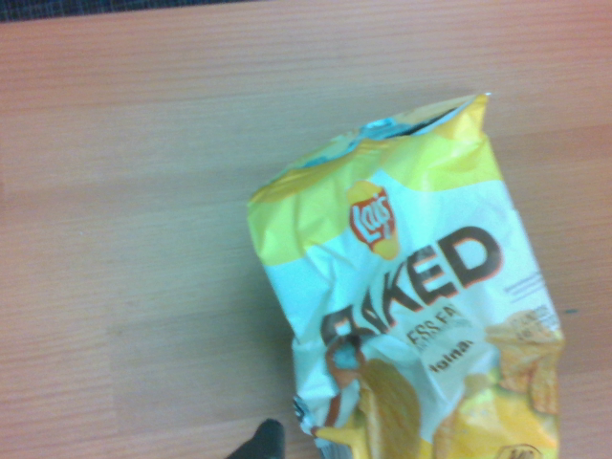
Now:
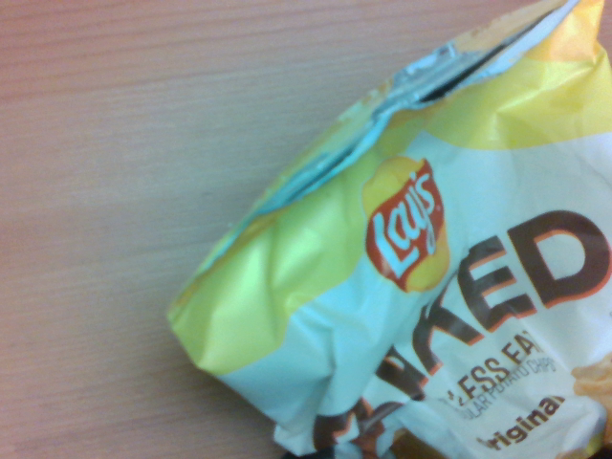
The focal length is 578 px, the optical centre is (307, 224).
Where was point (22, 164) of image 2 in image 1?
[124, 146]
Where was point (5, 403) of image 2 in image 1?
[104, 298]
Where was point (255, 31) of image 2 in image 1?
[274, 69]
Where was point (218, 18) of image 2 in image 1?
[251, 60]
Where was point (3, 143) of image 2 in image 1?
[113, 132]
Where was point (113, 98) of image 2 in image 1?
[184, 107]
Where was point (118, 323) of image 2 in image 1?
[180, 249]
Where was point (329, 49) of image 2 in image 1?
[320, 82]
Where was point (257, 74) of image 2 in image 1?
[275, 95]
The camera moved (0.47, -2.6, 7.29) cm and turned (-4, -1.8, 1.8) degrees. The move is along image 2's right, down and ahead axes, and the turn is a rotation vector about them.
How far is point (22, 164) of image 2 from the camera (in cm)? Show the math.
In image 1: (124, 146)
Lens distortion: small
Corrected for the turn = (124, 146) rotated by (4, 1.8, -1.8) degrees = (139, 111)
Disparity in x = 139 − 22 = 117 px
Pixels from centre = 139 − 307 = -168 px
Depth = (focal length × move right − pixels from centre × move ahead) ÷ disparity = (578 × 0.47 − (-168) × 7.29) ÷ 117 = (271.66 − (-1224.72)) ÷ 117 = 1496.38 ÷ 117 = 12.8 cm
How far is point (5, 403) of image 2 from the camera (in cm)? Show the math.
In image 1: (104, 298)
Lens distortion: small
Corrected for the turn = (104, 298) rotated by (4, 1.8, -1.8) degrees = (127, 263)
Disparity in y = 263 − 403 = -140 px
Pixels from centre = 263 − 224 = 39 px
Depth = (focal length × move down − pixels from centre × move ahead) ÷ disparity = (578 × (-2.6) − 39 × 7.29) ÷ (-140) = (-1502.8 − 284.31) ÷ (-140) = -1787.11 ÷ (-140) = 12.8 cm
